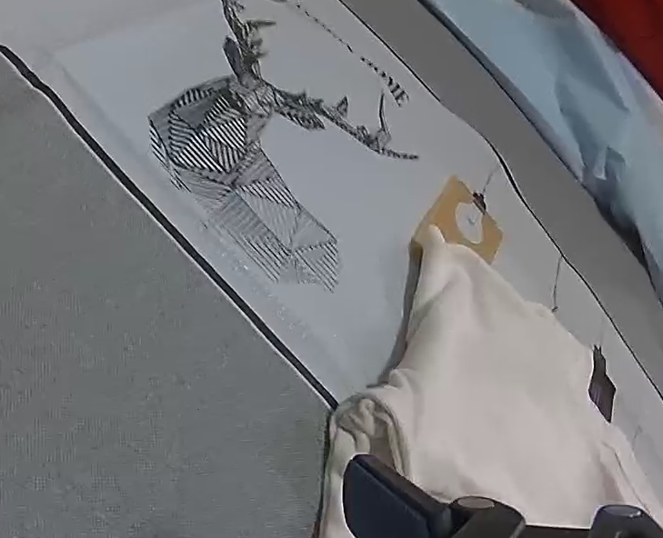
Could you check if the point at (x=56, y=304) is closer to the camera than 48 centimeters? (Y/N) Y
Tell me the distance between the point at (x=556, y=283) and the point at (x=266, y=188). 28.9 centimeters
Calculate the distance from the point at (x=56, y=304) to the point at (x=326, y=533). 14.1 centimeters
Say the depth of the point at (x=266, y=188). 34.8 centimeters
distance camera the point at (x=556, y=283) 53.3 centimeters
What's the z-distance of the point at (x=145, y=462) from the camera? 23.0 centimeters
